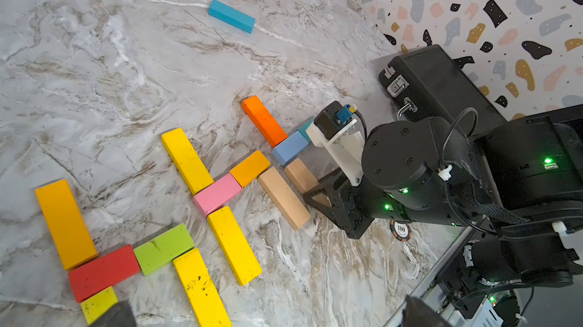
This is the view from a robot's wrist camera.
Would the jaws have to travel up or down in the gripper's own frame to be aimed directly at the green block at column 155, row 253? For pointing at the green block at column 155, row 253, the required vertical shift in the tool frame is down.
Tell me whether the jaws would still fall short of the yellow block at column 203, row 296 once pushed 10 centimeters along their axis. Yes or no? Yes.
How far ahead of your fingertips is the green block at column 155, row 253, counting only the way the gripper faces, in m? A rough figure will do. 0.16 meters more.
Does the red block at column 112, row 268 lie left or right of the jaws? left
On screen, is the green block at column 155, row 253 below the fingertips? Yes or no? No.
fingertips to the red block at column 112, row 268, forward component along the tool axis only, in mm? The red block at column 112, row 268: 142 millimeters.
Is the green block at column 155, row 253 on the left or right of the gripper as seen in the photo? Easy: left.
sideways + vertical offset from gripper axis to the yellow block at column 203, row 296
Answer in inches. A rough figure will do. The gripper should go 3 inches left and 7 inches down.
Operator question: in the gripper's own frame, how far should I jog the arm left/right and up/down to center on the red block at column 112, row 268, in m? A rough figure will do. The in-plane displacement from the gripper axis to the red block at column 112, row 268 amounts to 0.16 meters left and 0.13 meters down.
